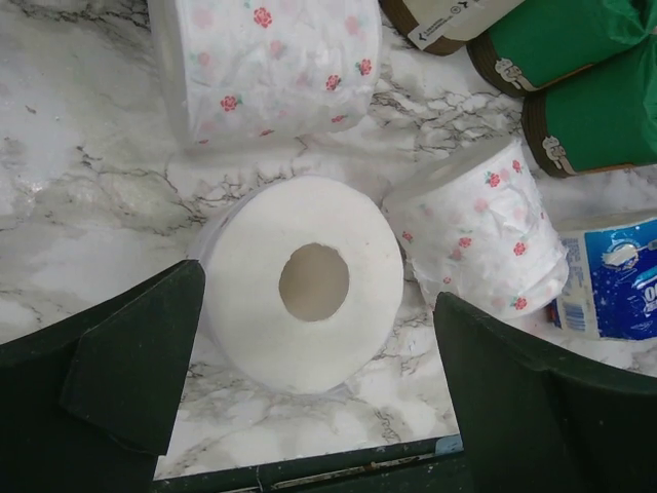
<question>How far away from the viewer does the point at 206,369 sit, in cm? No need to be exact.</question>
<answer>Approximately 29 cm.</answer>
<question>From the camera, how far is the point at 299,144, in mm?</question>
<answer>Roughly 323 mm.</answer>
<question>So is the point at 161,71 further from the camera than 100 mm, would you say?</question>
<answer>yes</answer>
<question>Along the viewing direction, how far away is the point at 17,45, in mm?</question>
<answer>Maybe 244 mm.</answer>
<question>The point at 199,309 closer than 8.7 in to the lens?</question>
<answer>yes</answer>
